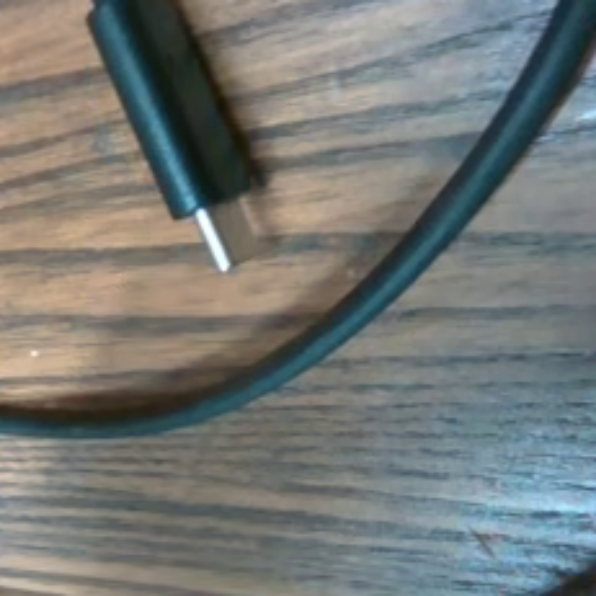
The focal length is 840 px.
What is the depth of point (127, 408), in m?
0.121
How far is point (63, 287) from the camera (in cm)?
11.7
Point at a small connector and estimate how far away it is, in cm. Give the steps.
Location: (138, 27)
Endpoints: (116, 94), (201, 56)
Apparent size = sqrt((201 - 116)^2 + (94 - 56)^2) = 93 px
True size: about 1.0 cm
Distance = focal length * true size / apparent size = 840 * 1.0 / 93 = 9.0 cm
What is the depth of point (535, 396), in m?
0.091
